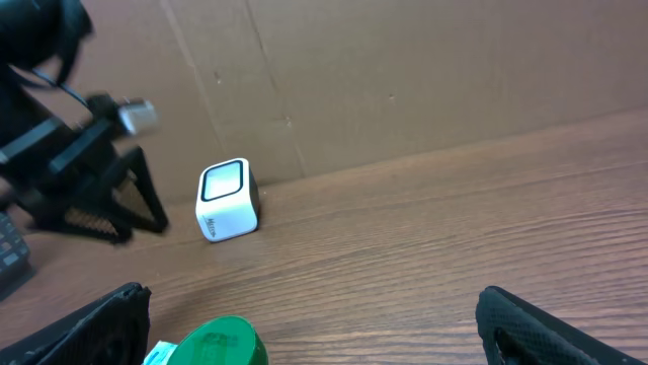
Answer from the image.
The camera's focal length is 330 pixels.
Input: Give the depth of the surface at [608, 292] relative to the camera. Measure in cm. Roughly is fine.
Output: Approx. 27 centimetres
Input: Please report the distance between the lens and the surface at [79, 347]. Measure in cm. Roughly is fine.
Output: Approx. 7 centimetres
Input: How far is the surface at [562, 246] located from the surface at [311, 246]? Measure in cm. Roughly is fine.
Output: Approx. 28 centimetres
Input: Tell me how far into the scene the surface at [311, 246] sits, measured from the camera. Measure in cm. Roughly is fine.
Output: Approx. 44 centimetres
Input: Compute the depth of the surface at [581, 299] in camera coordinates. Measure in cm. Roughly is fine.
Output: Approx. 27 centimetres
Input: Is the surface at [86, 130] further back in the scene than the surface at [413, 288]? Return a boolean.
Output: False
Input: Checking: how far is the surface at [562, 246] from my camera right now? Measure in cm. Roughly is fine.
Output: Approx. 32 centimetres
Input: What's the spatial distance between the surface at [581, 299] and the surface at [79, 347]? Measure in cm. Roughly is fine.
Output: Approx. 34 centimetres
